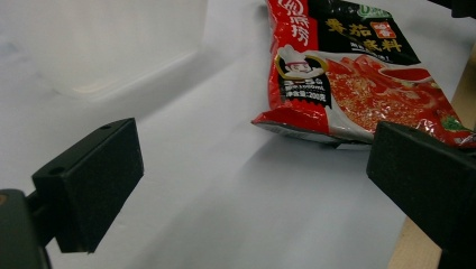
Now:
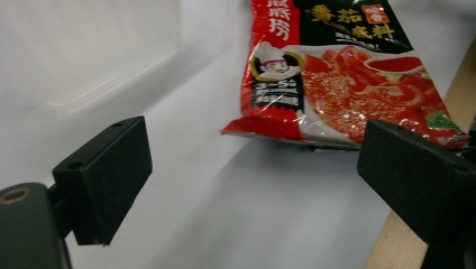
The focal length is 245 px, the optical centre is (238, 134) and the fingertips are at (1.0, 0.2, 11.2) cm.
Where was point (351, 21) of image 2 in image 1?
[362, 35]
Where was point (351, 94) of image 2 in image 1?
[373, 94]
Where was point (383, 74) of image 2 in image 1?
[397, 81]
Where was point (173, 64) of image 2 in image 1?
[194, 63]
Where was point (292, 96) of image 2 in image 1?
[320, 93]
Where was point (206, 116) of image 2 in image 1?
[229, 111]
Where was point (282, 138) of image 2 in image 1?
[312, 130]
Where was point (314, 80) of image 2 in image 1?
[339, 80]
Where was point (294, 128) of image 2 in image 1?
[323, 122]
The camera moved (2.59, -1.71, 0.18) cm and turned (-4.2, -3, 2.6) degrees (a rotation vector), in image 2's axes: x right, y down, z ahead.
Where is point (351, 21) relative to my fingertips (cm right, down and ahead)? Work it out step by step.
In image 1: (362, 35)
Lens distortion: small
Without the rotation = (362, 35) rotated by (4.2, 3, -2.6) degrees = (378, 4)
Parallax in x = 378 - 351 = 27 px
Pixels from centre = 378 - 238 = 140 px
Depth = (focal length * move right - pixels from centre * move ahead) / parallax = (245 * 2.59 - 140 * 0.18) / 27 = (634.55 - 25.2) / 27 = 609.35 / 27 = 22.6 cm
Right of the camera ~ 10.6 cm
Down from the camera ~ -10.6 cm
Offset = (right, down, depth) - fingertips = (10.6, -10.6, 22.6) - (1.0, 0.2, 11.2) = (9.6, -10.8, 11.4) cm
Would closing now pinch that exact spot? no
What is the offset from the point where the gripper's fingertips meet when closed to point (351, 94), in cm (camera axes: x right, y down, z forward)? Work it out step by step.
In image 1: (373, 94)
Lens distortion: small
Without the rotation = (373, 94) rotated by (4.2, 3, -2.6) degrees = (390, 67)
Parallax in x = 390 - 351 = 39 px
Pixels from centre = 390 - 238 = 152 px
Depth = (focal length * move right - pixels from centre * move ahead) / parallax = (245 * 2.59 - 152 * 0.18) / 39 = (634.55 - 27.36) / 39 = 607.19 / 39 = 15.6 cm
Right of the camera = (x - centre x) * depth / focal length = (351 - 238) * 15.6 / 245 = 7.2 cm
Down from the camera = (y - centre y) * depth / focal length = (94 - 134) * 15.6 / 245 = -2.5 cm
Offset = (right, down, depth) - fingertips = (7.2, -2.5, 15.6) - (1.0, 0.2, 11.2) = (6.2, -2.7, 4.4) cm
Would closing now pinch that exact spot? no
